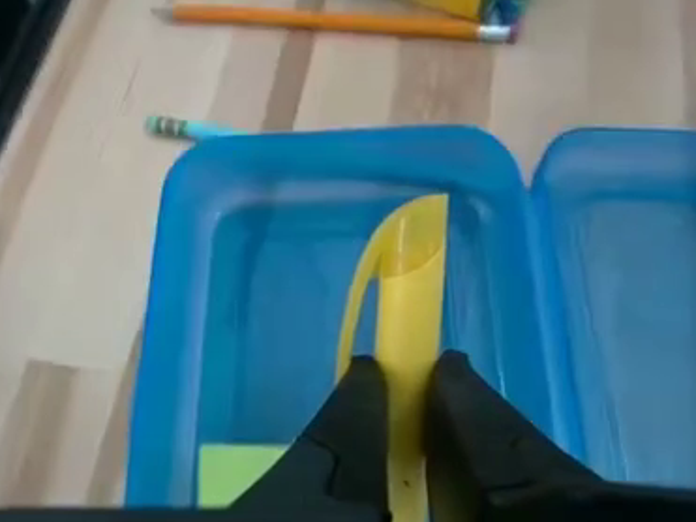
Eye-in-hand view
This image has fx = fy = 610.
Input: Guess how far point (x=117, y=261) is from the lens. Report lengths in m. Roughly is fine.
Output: approx. 0.27 m
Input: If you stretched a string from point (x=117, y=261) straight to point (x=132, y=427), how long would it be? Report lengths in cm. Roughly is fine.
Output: approx. 9 cm
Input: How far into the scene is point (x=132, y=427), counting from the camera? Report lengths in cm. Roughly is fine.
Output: approx. 20 cm
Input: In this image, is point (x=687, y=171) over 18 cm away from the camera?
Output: yes
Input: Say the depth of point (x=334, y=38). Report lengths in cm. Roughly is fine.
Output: approx. 32 cm
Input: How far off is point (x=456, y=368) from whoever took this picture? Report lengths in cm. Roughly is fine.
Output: approx. 10 cm
